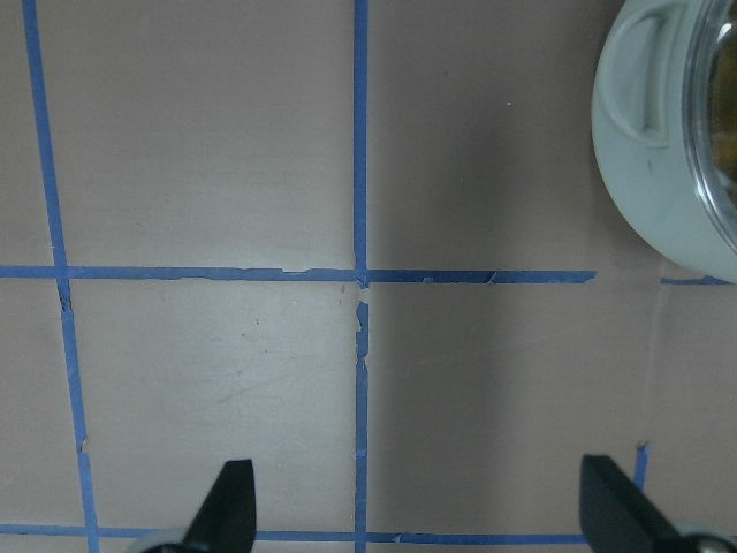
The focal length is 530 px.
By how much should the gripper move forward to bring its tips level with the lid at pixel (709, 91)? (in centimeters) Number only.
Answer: 12.3
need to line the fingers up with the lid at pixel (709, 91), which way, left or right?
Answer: right
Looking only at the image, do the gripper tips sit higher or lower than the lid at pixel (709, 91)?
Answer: lower
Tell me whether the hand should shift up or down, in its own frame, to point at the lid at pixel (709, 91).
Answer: up
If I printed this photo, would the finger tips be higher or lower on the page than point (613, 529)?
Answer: higher
